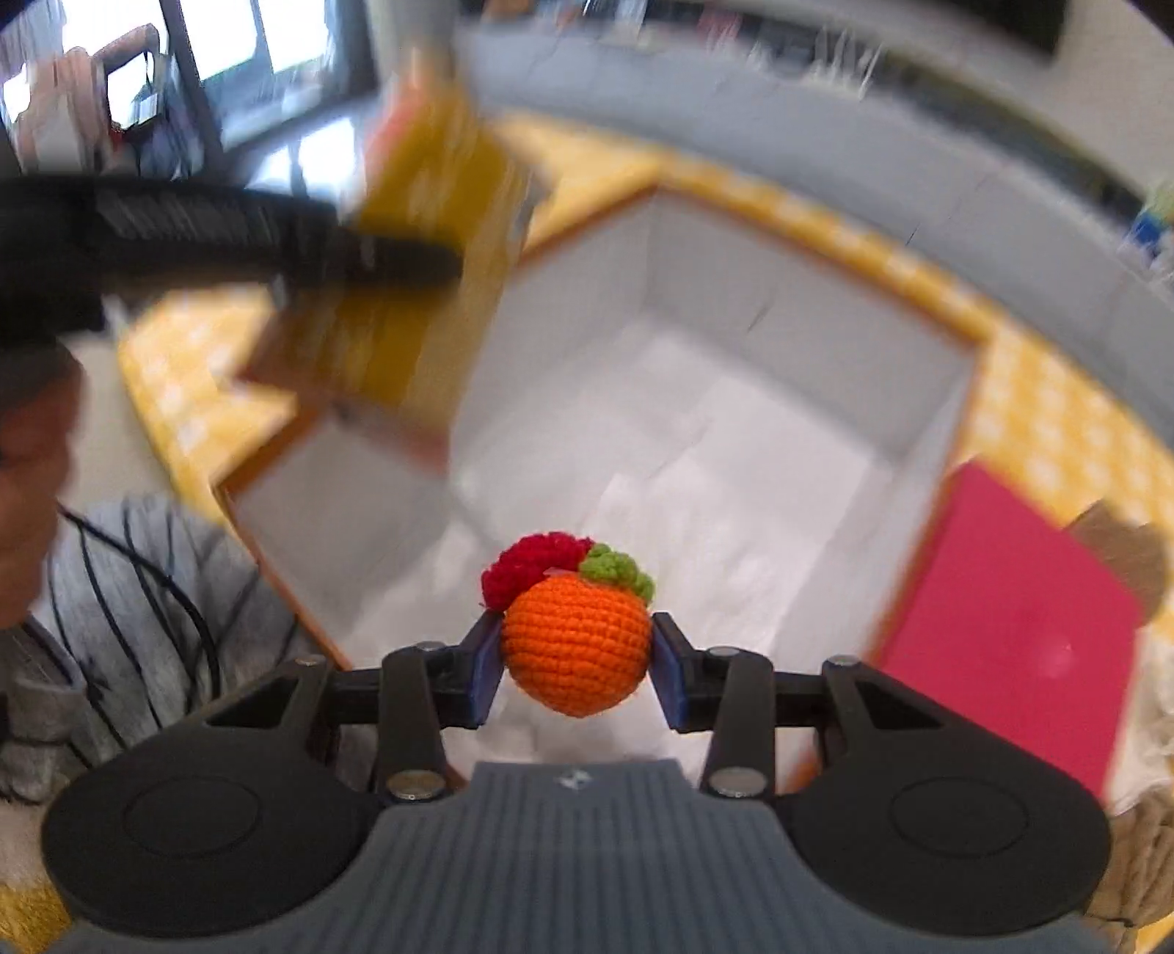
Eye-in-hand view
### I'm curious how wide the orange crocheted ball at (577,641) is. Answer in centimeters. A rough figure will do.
3 centimeters.

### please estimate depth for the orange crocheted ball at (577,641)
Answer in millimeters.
107 millimeters.

